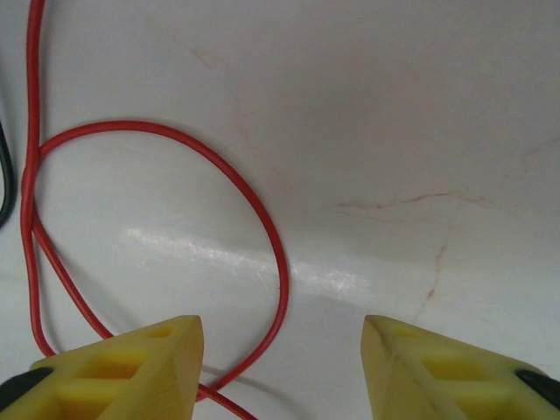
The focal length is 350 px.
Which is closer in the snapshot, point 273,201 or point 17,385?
point 17,385

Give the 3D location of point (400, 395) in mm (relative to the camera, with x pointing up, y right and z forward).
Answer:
(-36, 24, 67)

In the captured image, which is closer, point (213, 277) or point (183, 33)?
point (183, 33)

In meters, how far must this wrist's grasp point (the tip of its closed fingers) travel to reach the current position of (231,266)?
0.035

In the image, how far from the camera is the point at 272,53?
9.6cm

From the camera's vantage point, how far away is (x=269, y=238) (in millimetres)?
116

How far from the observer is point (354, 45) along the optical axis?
0.305 ft

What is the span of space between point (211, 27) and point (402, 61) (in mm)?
54

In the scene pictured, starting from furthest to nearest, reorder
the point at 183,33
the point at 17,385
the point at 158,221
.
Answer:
the point at 158,221 > the point at 183,33 > the point at 17,385

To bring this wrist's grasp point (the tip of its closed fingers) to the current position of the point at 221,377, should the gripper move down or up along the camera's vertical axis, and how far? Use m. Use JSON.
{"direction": "down", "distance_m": 0.034}

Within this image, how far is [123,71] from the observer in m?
0.103

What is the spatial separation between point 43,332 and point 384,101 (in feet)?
0.524

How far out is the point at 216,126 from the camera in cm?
10.5

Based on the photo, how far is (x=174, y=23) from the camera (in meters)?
0.097

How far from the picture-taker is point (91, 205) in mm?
120

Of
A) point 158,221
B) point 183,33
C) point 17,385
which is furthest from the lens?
point 158,221

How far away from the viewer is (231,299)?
0.126 metres

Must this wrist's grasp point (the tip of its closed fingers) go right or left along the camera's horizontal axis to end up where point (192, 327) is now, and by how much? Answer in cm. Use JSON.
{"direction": "left", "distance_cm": 2.2}

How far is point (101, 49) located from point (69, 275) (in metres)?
0.083

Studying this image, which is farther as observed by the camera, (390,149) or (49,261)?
(49,261)

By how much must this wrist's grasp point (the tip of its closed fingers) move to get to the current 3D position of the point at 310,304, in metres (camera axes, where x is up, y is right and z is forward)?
(0.000, 0.010, 0.028)

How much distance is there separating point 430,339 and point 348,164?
5.3 cm

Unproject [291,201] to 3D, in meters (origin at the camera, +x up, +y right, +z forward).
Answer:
(0.003, 0.004, 0.110)

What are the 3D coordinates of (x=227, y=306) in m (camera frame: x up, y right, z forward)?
(-0.036, -0.019, 0.127)

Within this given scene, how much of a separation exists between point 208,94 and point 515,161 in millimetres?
91

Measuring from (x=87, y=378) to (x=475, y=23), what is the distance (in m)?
0.119

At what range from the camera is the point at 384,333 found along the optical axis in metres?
0.078
